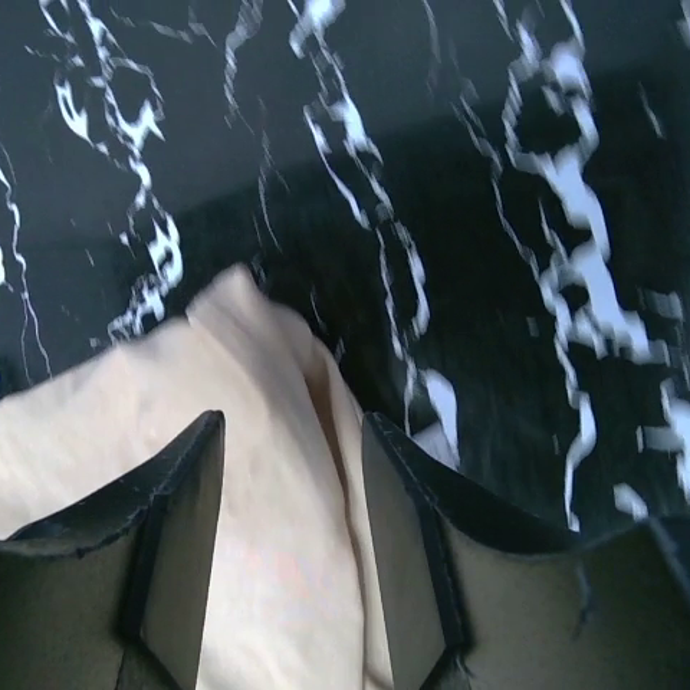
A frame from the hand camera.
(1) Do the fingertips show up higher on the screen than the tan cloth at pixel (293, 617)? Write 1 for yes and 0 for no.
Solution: 1
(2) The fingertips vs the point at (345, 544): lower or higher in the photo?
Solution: higher
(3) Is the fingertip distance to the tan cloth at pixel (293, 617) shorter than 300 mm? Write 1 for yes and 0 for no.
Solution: 1
